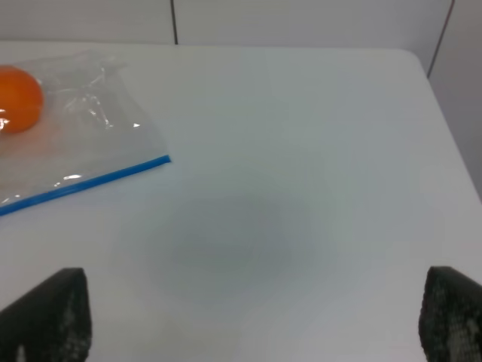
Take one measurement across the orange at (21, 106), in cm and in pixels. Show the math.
Real span ~ 7.4 cm
Edges: (21, 70), (21, 131)
Span in the image = 131 - 70 = 61 px
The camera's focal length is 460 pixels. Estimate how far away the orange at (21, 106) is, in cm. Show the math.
Depth = focal length * real span / span in the image = 460 * 7.4 / 61 = 55.8 cm
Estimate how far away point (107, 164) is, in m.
0.517
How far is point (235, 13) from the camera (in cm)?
64.6
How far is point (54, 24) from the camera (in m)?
0.656
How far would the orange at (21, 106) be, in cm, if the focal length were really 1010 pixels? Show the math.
Depth = focal length * real span / span in the image = 1010 * 7.4 / 61 = 122.5 cm
